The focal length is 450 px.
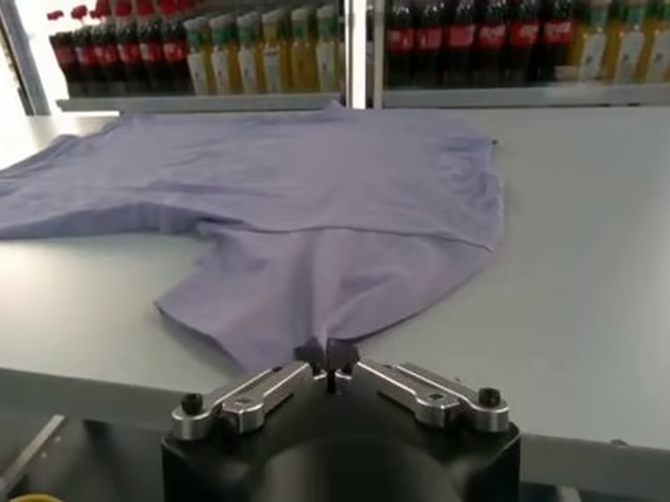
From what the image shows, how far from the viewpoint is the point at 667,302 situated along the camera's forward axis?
0.836 ft

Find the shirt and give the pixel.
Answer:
[283, 191]

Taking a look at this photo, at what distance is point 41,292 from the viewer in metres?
0.285

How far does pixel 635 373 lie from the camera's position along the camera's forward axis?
214 mm

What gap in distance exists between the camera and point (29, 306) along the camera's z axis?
0.899 feet

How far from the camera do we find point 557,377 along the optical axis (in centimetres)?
21.5

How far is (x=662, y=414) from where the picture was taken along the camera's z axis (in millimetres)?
195

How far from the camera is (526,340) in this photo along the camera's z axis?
0.776 ft

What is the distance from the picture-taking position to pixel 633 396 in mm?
204
